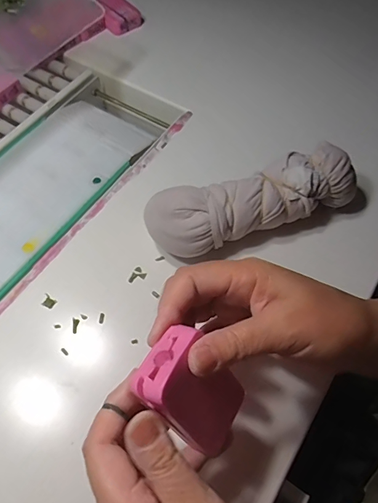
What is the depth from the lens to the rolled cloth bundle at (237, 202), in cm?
36.4
